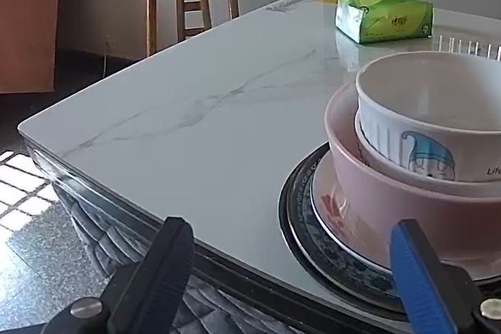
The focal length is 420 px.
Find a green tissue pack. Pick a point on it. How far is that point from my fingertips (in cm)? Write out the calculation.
Where the fingertips would meet: pixel (289, 221), depth: about 13.1 cm
Green tissue pack: pixel (379, 7), depth: about 60.9 cm
Ahead = object depth - fingertip depth = 60.9 - 13.1 = 47.8 cm
Right of the fingertips: about 13.4 cm
Down from the fingertips: about -19.1 cm
Total distance = sqrt(ahead^2 + right^2 + down^2) = sqrt(47.8^2 + 13.4^2 + (-19.1)^2) = 53.2 cm
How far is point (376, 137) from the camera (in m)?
0.195
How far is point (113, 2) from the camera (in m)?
2.040
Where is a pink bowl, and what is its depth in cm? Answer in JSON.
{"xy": [463, 227], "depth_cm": 16.8}
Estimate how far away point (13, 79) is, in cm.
177.6
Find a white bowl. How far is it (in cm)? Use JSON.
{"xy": [463, 112], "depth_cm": 23.2}
